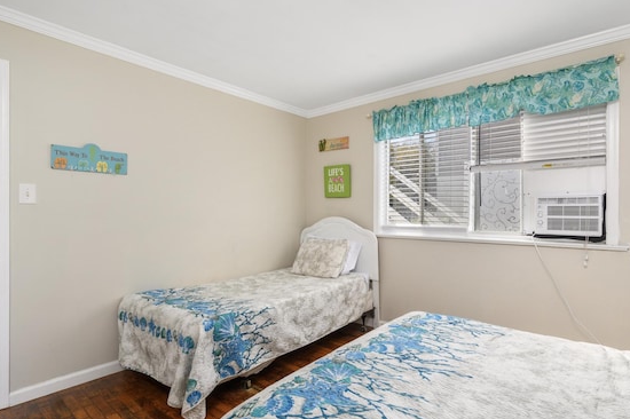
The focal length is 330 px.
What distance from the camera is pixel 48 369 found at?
90.6 inches

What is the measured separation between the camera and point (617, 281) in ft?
7.07

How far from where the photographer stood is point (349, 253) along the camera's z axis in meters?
3.40

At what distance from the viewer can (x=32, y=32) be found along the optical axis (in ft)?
7.56

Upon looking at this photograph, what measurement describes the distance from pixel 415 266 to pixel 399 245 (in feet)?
0.85

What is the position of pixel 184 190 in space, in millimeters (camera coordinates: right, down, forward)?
(-1151, -163, 3027)

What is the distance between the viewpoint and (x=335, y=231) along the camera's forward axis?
3.71 meters

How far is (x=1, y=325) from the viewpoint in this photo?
6.99ft

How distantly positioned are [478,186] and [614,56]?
4.02 feet

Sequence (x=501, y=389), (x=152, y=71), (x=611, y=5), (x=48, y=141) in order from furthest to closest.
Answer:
(x=152, y=71) > (x=48, y=141) > (x=611, y=5) > (x=501, y=389)

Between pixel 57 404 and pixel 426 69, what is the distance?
145 inches

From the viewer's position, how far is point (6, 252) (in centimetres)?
216

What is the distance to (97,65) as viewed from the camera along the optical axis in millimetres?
2565

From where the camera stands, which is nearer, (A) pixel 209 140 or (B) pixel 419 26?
(B) pixel 419 26

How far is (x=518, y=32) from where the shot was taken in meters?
2.28

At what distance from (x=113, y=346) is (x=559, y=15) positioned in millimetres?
3868

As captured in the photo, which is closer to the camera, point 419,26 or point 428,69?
point 419,26

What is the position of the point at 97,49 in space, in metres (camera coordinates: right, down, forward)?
(-1.58, -1.17, 2.56)

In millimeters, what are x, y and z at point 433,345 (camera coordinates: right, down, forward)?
(587, 670, 1581)

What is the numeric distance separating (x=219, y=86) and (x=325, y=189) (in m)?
1.55

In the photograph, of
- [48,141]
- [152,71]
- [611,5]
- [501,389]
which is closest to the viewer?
[501,389]

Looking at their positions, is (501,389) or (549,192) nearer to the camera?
(501,389)

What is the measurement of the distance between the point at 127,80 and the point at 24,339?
1.96 meters
